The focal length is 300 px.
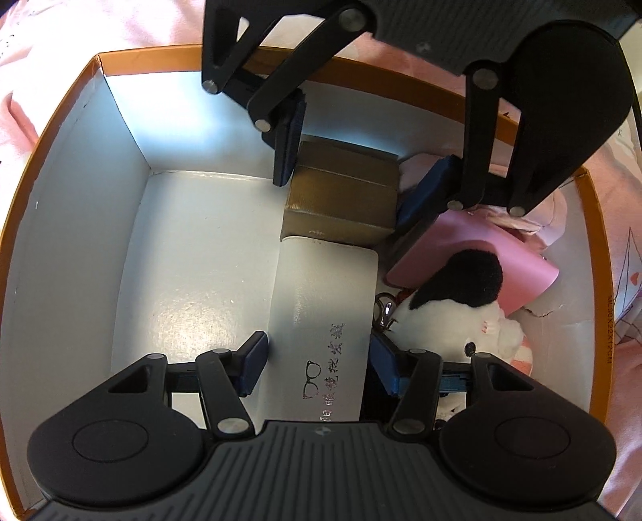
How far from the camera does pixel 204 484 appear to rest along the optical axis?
0.043 meters

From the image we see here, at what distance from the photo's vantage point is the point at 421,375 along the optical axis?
0.082 meters

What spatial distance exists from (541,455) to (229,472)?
0.066 meters

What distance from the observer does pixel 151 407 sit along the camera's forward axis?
0.203ft

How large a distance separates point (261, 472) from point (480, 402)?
0.056m

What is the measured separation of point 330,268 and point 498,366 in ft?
0.279

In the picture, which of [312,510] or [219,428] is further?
[219,428]

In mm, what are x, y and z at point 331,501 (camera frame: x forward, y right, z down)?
(42, 2, 42)

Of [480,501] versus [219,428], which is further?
[219,428]

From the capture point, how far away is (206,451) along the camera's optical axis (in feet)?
0.177

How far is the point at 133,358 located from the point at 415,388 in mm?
164

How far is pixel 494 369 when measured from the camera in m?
0.081

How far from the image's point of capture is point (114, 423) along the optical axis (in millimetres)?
53

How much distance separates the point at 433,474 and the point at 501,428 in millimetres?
22

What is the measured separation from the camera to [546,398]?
6.0 centimetres

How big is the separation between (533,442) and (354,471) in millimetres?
42

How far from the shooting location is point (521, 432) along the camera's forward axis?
0.051 m

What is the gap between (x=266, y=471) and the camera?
0.161ft

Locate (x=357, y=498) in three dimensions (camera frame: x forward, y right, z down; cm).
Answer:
(4.3, 0.6, 4.2)

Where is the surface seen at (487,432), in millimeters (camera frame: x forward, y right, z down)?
(54, 38, 38)
